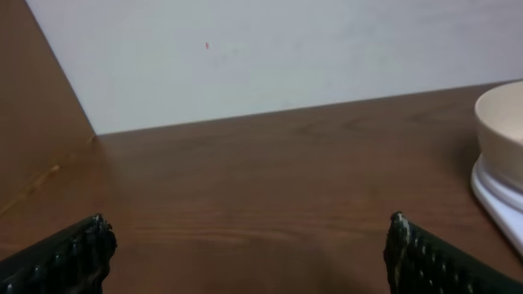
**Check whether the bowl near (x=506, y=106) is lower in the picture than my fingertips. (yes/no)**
No

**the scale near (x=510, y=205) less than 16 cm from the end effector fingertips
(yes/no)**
No

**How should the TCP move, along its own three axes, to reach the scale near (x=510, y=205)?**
Right: 24.8 cm / down: 11.3 cm / forward: 14.8 cm

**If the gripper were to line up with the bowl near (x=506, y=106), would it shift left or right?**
Right

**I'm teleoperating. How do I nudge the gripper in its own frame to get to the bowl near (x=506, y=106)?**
Right: 29.1 cm / down: 4.7 cm / forward: 24.1 cm

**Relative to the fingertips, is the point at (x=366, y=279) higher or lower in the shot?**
Lower

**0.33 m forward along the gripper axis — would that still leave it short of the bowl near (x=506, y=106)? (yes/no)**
No

